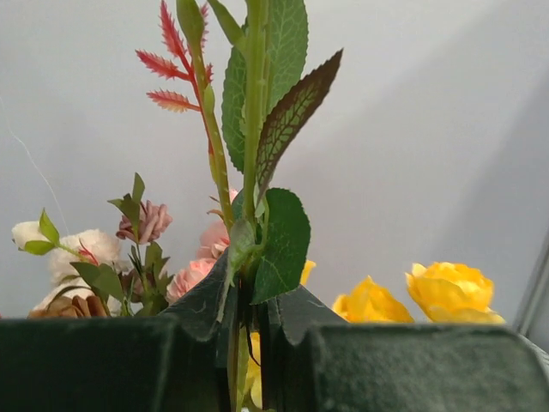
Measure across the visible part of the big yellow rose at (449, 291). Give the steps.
Physical span: about 5.1 cm
Endpoints: (408, 291), (492, 293)
Span in pixels = sqrt((492 - 408)^2 + (293 - 291)^2) = 84 px
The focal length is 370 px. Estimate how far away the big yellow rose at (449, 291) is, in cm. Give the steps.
Depth = focal length * physical span / span in pixels = 370 * 5.1 / 84 = 22.5 cm
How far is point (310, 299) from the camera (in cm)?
8.9
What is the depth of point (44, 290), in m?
0.533
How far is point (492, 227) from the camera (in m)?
0.762
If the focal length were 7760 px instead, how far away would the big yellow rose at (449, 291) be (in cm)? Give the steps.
Depth = focal length * physical span / span in pixels = 7760 * 5.1 / 84 = 471.1 cm
